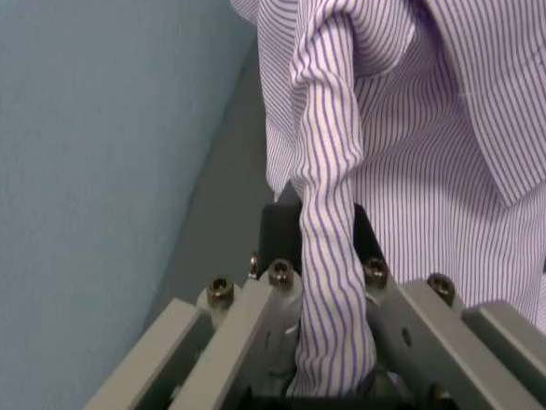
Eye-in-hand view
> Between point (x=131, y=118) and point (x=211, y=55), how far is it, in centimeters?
As the crow flies, point (x=211, y=55) to point (x=131, y=118) is 22.1 centimetres.
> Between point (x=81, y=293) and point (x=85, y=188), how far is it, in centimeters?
As the crow flies, point (x=85, y=188) to point (x=81, y=293) is 11.3 centimetres.
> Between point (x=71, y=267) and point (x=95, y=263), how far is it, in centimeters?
As the crow flies, point (x=95, y=263) to point (x=71, y=267) is 3.7 centimetres.
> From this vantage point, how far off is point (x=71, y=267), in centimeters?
From the lens, point (x=71, y=267) is about 41.8 centimetres away.
